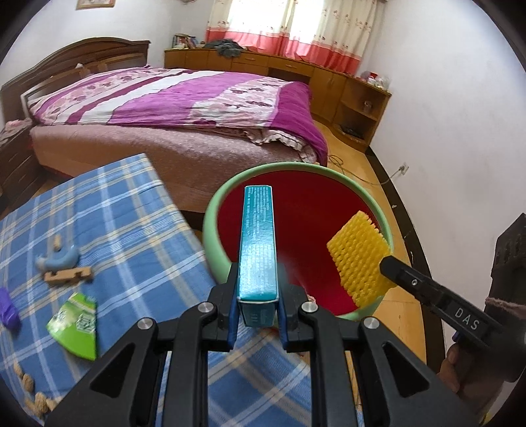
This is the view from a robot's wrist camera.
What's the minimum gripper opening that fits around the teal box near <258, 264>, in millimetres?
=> ~20mm
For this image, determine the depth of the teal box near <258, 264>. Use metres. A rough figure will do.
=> ~0.10m
